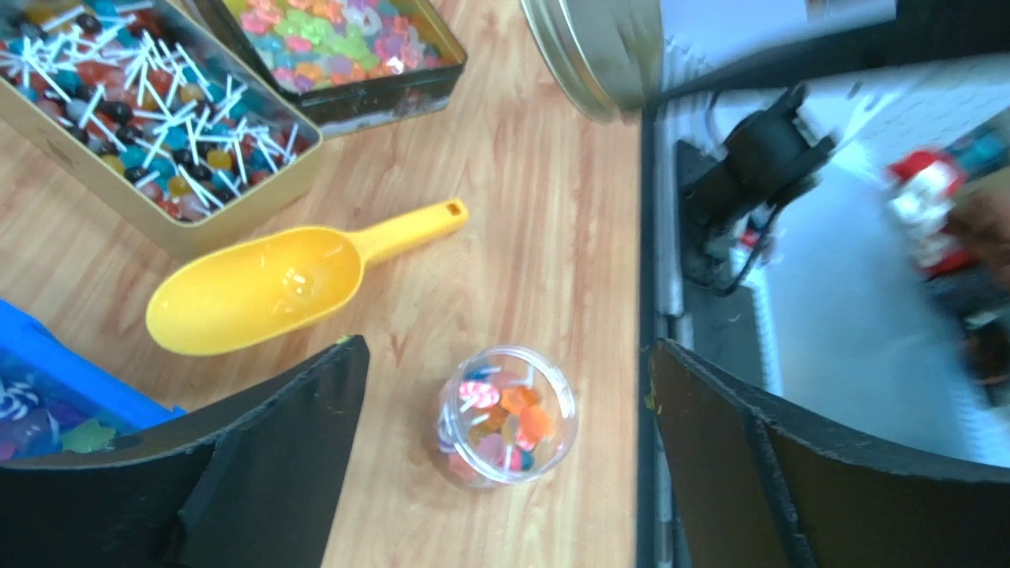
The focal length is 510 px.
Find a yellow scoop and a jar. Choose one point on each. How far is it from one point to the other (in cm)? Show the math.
Yellow scoop: pixel (264, 286), depth ≈ 31.0 cm
Jar: pixel (506, 415), depth ≈ 32.9 cm
Difference across the image ≈ 16.9 cm
Depth difference = 32.9 - 31.0 = 1.9 cm
Total distance = sqrt(difference across the image^2 + depth difference^2) = sqrt(16.9^2 + 1.9^2) = 17.0 cm
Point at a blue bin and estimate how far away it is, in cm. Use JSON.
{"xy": [65, 397], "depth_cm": 24.6}
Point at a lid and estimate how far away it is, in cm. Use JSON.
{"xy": [597, 36], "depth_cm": 16.2}
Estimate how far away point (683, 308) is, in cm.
50.0
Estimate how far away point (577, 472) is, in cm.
37.8
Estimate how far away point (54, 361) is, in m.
0.224
